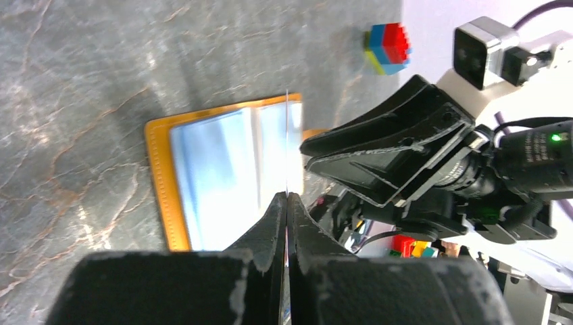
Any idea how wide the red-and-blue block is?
The true width of the red-and-blue block is 6.2 centimetres.
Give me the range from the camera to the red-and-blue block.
The red-and-blue block sits 40.9 centimetres from the camera.
